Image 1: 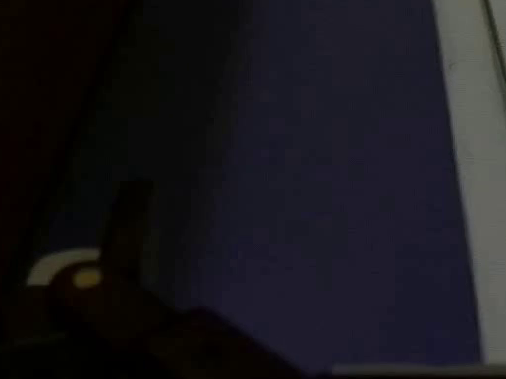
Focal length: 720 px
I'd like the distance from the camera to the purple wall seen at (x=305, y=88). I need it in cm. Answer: 60.1 cm
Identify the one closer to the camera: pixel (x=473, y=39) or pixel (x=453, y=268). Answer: pixel (x=453, y=268)
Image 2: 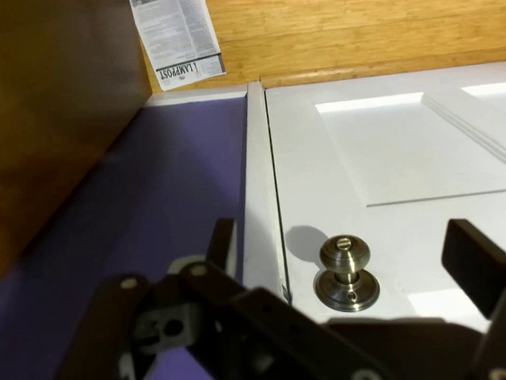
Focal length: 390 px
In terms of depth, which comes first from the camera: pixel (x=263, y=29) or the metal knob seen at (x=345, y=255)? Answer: the metal knob seen at (x=345, y=255)
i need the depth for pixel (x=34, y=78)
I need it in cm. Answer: 60.1 cm
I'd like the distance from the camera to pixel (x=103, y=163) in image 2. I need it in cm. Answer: 80.7 cm
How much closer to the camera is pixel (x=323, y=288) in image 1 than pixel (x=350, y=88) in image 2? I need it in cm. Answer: 60.7 cm
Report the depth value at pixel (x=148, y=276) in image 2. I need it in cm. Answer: 47.2 cm
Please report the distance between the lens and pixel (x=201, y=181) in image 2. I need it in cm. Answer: 67.2 cm
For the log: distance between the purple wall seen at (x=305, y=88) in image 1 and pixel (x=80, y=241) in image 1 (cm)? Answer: 22.4 cm
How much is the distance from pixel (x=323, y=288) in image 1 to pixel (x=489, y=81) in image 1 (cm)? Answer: 22.2 cm
